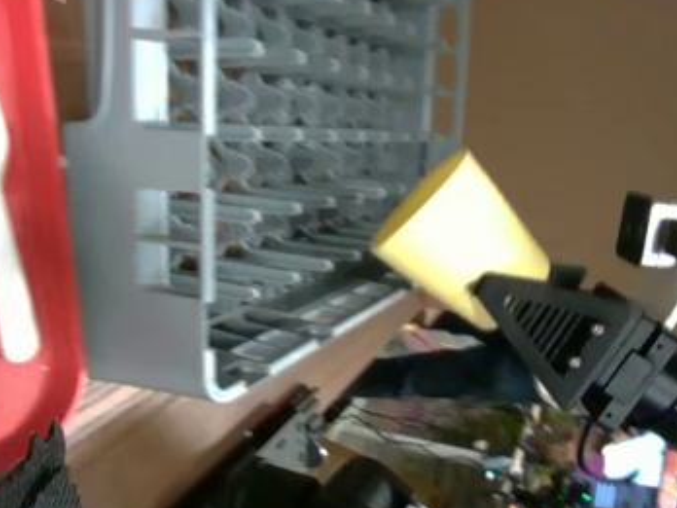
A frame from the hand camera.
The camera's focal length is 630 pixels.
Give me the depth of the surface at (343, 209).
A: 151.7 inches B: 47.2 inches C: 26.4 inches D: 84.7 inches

C

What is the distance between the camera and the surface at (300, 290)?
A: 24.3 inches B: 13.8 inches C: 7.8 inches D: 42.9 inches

A

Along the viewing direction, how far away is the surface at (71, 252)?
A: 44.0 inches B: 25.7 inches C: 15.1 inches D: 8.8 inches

C

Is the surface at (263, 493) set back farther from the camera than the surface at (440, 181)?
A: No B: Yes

B

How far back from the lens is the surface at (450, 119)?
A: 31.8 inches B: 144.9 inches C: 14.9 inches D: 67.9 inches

A

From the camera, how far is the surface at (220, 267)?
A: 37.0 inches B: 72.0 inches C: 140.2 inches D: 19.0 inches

D

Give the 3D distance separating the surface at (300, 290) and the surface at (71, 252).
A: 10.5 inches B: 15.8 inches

A

